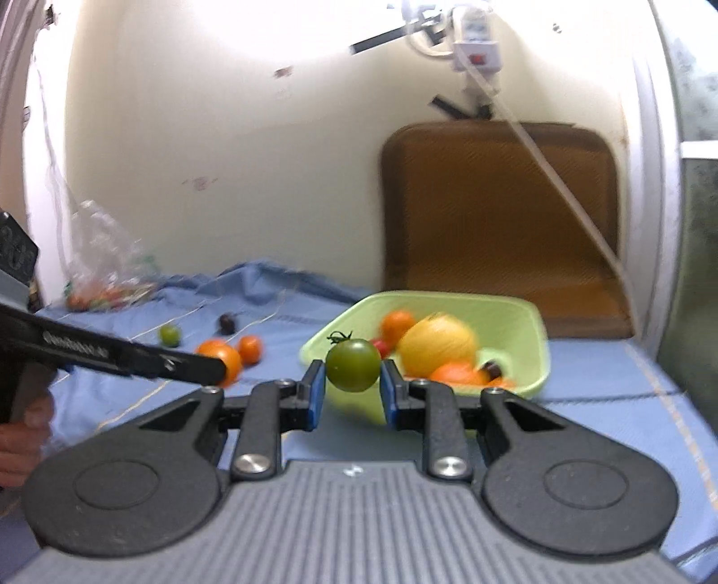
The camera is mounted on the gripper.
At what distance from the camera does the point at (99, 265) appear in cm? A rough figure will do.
Estimated at 54 cm.

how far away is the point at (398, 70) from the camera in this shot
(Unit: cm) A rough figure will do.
Close to 43 cm.

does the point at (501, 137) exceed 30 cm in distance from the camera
Yep.

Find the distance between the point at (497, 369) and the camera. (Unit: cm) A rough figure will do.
Close to 24 cm.

